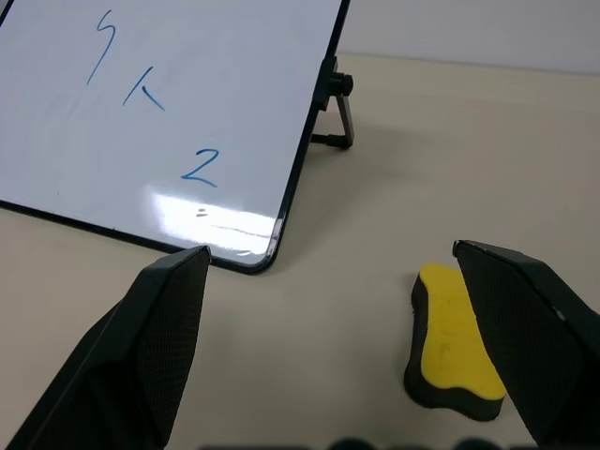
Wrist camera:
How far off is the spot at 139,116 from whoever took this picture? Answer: 27.5 cm
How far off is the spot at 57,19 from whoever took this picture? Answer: 31.6 cm
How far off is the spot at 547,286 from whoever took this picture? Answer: 7.0 cm
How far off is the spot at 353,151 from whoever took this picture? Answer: 33.0 cm
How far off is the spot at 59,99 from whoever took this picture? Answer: 29.6 cm
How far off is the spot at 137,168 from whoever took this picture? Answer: 26.6 cm
